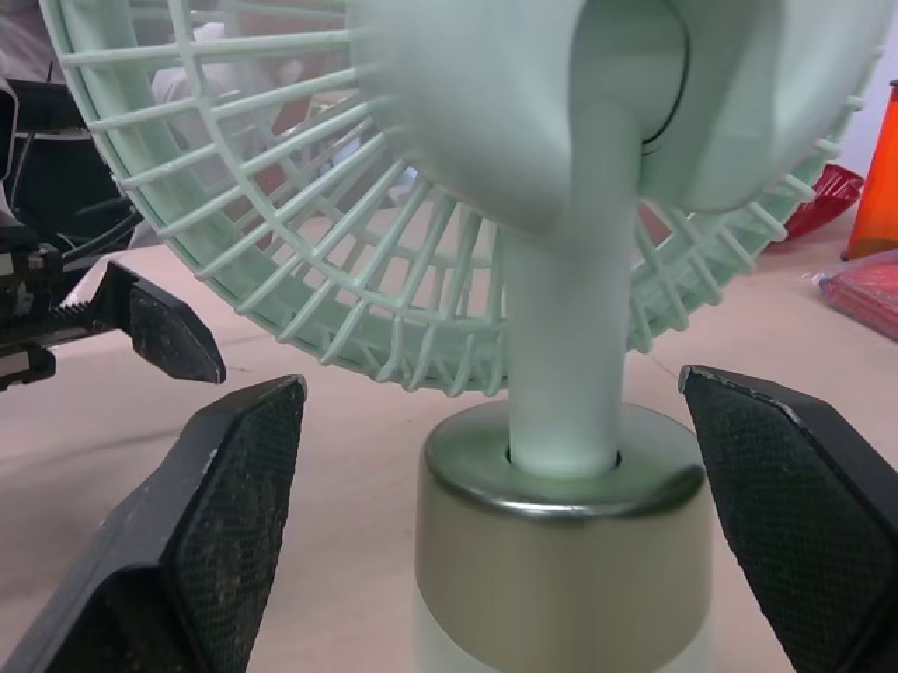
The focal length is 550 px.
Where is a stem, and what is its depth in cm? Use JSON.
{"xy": [568, 276], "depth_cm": 8.2}
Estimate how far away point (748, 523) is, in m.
0.079
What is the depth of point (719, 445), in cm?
8.8
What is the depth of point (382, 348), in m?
0.111
